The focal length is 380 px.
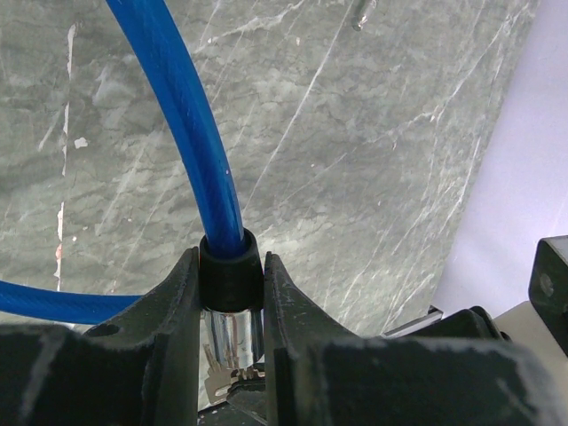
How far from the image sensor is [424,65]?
1.389 ft

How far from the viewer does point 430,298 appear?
678 mm

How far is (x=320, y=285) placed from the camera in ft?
1.43

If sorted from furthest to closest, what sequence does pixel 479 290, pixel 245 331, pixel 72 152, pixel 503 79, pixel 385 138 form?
1. pixel 479 290
2. pixel 503 79
3. pixel 385 138
4. pixel 72 152
5. pixel 245 331

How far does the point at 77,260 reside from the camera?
0.24m

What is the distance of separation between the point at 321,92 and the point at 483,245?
48.3 cm

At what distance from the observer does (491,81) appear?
54.6 cm

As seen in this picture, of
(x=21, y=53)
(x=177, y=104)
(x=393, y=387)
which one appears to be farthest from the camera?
(x=21, y=53)

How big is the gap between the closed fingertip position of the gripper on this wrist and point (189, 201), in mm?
144

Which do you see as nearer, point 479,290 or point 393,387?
point 393,387

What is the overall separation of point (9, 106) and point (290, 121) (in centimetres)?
20.0

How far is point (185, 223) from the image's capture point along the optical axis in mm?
284

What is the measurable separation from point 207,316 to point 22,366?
0.10 meters

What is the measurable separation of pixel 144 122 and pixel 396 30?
26.4 cm

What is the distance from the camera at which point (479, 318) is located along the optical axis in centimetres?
18.6

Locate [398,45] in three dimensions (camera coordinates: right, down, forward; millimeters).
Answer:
(111, -163, 383)

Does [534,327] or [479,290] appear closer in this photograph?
[534,327]

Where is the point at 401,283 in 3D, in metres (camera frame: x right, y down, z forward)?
(0.171, 0.104, 0.576)

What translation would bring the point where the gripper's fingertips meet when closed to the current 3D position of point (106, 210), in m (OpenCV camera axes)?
(-0.097, -0.020, 0.091)

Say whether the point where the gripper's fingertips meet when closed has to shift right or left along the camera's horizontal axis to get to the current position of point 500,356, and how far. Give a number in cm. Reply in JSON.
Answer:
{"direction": "right", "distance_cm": 3.7}

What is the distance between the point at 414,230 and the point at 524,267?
9.03 inches

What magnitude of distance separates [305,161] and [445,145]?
0.853ft

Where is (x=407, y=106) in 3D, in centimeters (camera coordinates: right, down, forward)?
(13.4, -11.6, 42.8)

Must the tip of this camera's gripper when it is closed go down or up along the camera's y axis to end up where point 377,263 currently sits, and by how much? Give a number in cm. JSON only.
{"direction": "down", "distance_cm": 4.7}

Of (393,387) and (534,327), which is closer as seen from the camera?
(393,387)

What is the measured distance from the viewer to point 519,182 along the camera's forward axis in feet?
2.08

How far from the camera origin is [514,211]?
64.1 centimetres
